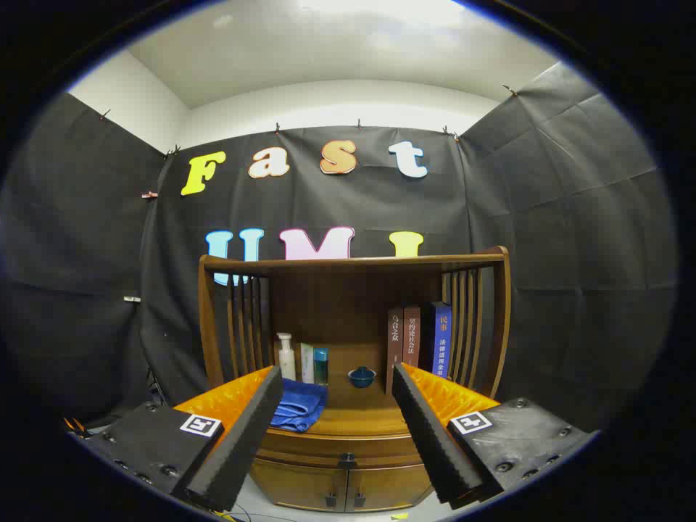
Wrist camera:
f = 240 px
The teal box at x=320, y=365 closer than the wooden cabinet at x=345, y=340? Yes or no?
Yes.
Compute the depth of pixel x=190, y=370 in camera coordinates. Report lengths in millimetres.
940 millimetres.
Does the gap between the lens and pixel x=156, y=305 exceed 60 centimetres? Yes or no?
Yes.
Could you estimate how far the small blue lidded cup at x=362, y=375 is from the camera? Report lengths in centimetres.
55.0 centimetres.
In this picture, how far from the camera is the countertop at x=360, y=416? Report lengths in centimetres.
40.4 centimetres.
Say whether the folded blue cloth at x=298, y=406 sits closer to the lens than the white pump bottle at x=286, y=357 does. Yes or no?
Yes.
